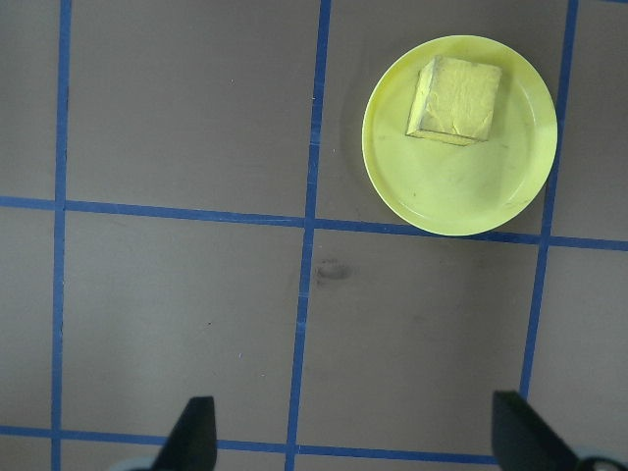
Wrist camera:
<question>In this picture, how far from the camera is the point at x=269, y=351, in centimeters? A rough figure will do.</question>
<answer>46 centimeters</answer>
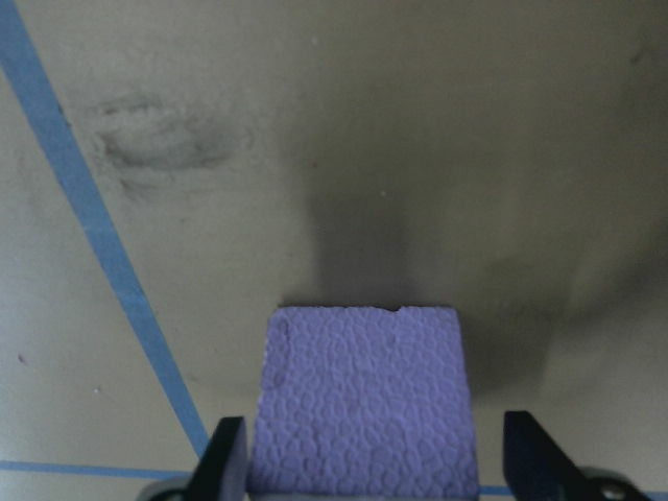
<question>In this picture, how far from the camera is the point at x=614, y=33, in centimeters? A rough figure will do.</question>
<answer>10 centimeters</answer>
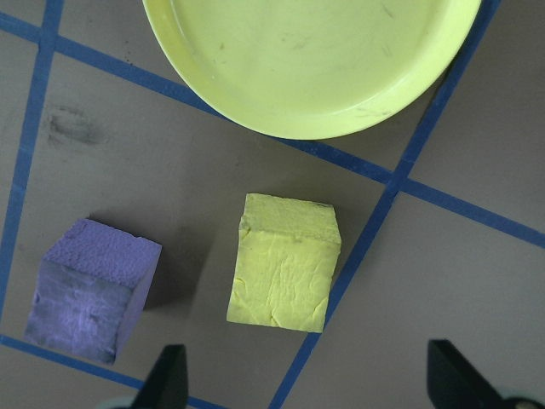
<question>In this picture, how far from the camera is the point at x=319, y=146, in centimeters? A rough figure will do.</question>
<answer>26 centimeters</answer>
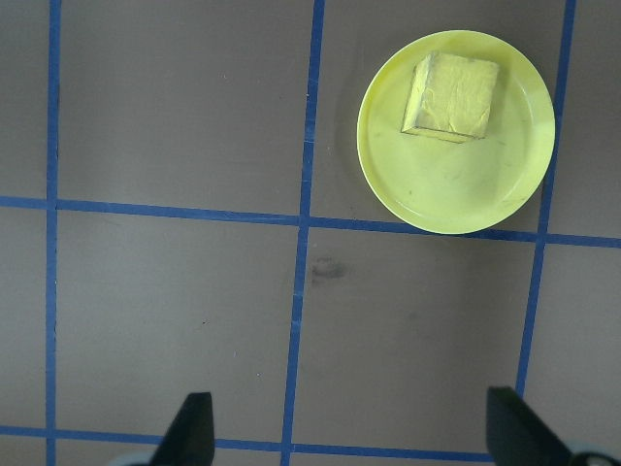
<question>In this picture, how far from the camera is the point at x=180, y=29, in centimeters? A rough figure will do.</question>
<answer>41 centimeters</answer>
